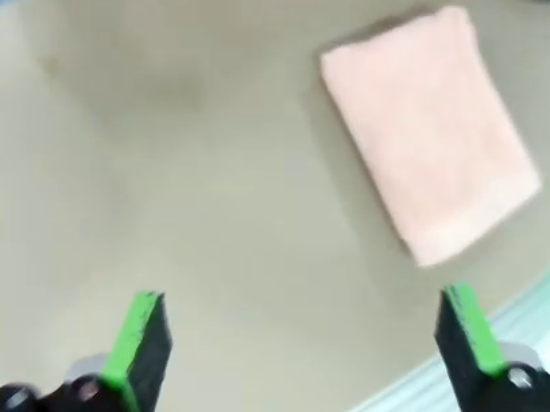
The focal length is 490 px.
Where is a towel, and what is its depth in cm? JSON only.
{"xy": [429, 142], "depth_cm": 53.8}
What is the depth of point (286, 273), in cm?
51.9
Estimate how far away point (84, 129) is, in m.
0.480
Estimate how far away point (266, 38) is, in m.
0.552
